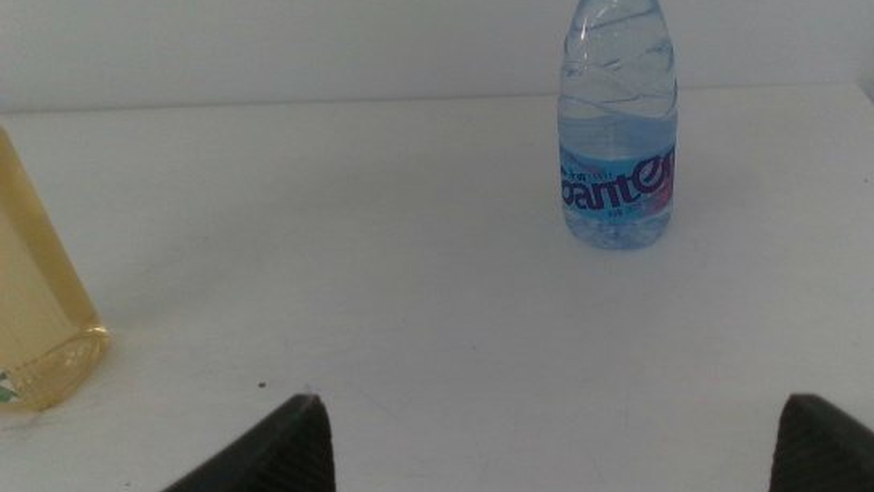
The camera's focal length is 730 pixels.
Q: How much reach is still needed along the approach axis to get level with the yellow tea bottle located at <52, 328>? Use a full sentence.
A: The axial distance from the jaws to the yellow tea bottle located at <52, 328> is 20.9 cm.
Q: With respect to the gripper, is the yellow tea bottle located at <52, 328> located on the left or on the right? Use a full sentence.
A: Aligning the TCP with the yellow tea bottle located at <52, 328> requires a shift to the left.
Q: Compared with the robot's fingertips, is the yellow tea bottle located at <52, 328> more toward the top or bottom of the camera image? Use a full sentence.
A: The yellow tea bottle located at <52, 328> is nearer the top of the camera image than the robot's fingertips.
